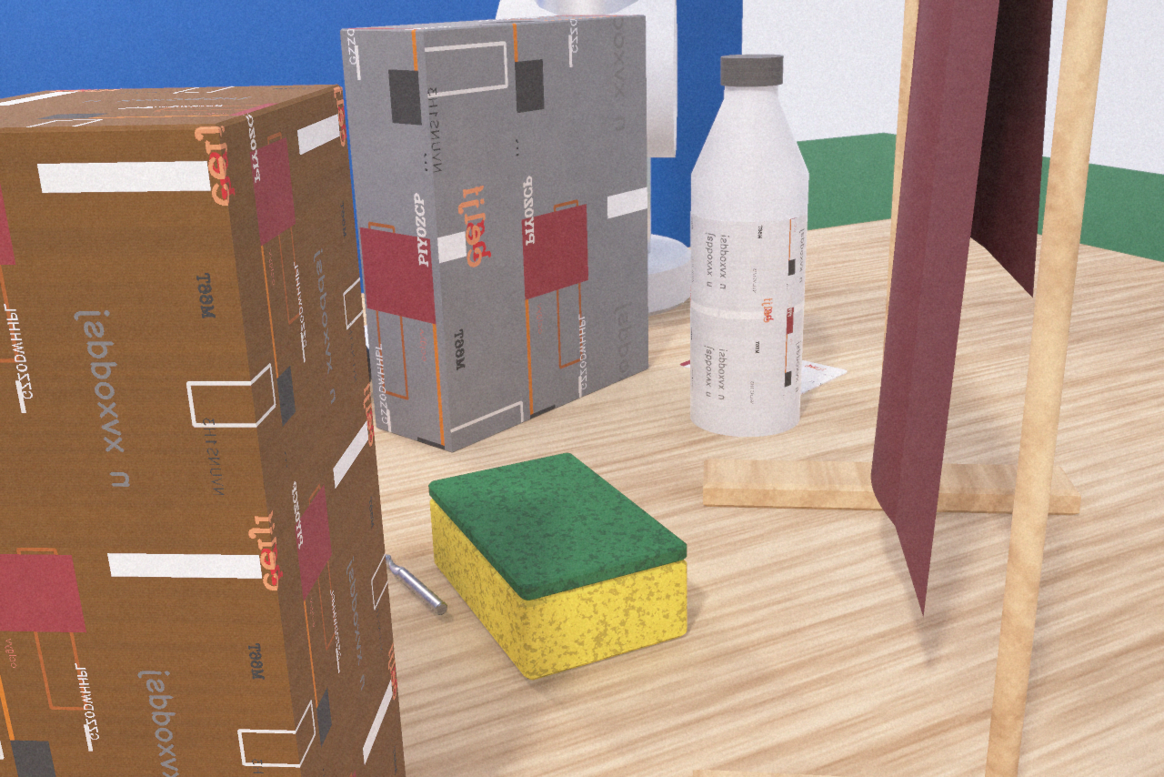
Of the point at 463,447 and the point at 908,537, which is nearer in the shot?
the point at 908,537

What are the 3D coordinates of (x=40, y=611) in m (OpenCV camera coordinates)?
(-0.105, 0.043, 0.227)

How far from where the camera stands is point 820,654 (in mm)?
404

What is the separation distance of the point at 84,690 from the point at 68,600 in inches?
0.80

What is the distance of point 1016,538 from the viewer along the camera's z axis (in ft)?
0.91

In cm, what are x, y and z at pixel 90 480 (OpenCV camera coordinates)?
(-9.1, 1.7, 21.6)

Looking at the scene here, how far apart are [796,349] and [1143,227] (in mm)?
3913

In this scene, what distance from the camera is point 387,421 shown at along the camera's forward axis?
2.007 ft

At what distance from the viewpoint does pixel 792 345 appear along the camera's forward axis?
0.59 m

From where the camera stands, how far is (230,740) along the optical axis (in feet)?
0.77

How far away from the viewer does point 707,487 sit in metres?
0.51

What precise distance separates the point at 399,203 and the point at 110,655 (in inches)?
14.13

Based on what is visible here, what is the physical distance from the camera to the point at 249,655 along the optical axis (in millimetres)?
226

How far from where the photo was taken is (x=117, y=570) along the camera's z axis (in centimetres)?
22.2

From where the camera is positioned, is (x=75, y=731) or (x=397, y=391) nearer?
(x=75, y=731)

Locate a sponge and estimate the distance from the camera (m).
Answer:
[558, 563], 0.393 m

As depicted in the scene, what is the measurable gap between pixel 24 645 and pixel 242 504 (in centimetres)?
5.7

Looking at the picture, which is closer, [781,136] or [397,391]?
[781,136]
